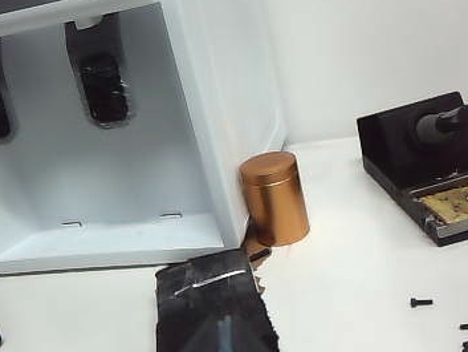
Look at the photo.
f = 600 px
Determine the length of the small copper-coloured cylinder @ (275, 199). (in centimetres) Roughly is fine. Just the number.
7
